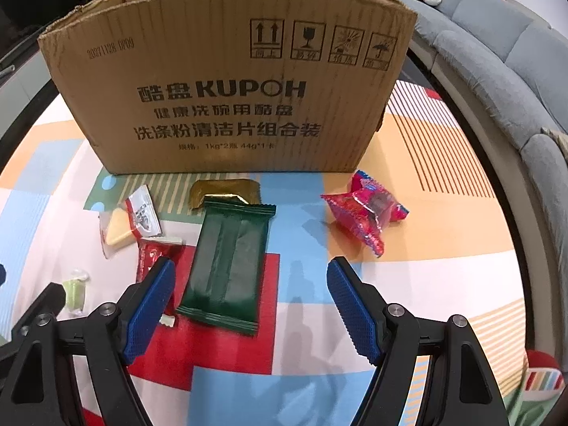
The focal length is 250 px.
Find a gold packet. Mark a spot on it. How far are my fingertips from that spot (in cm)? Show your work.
Where the fingertips would meet: pixel (253, 259), depth ≈ 12.9 cm
Gold packet: pixel (224, 190), depth ≈ 18.9 cm
Ahead = object depth − fingertip depth = 18.9 − 12.9 = 6.0 cm
Right of the fingertips ≈ -2.2 cm
Down from the fingertips ≈ -3.7 cm
Distance = √(ahead² + right² + down²) = √(6.0² + (-2.2)² + (-3.7)²) = 7.4 cm
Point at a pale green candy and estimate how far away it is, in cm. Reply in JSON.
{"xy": [74, 294], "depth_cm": 14.0}
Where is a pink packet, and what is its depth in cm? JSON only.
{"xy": [366, 212], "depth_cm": 14.9}
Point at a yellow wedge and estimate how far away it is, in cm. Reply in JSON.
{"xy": [124, 222], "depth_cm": 17.3}
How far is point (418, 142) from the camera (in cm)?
23.8
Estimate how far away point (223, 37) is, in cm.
10.7
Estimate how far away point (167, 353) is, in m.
0.130
